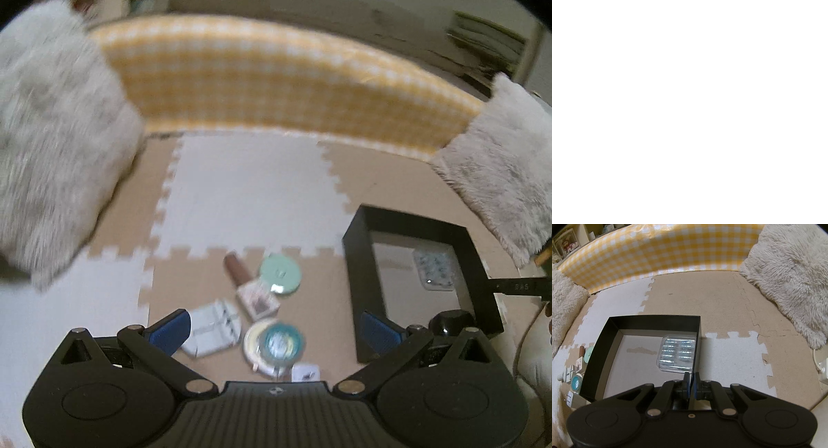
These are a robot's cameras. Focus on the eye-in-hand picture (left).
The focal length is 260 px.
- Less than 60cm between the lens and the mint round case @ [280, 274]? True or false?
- true
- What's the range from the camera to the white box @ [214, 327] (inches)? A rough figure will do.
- 9in or so.
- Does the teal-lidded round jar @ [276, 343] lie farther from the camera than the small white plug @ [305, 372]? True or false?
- true
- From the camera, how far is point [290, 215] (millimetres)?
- About 369mm.
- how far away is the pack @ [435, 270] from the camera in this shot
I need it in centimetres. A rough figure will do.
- Close to 34cm.
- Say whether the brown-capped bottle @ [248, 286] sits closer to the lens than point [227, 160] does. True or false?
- true
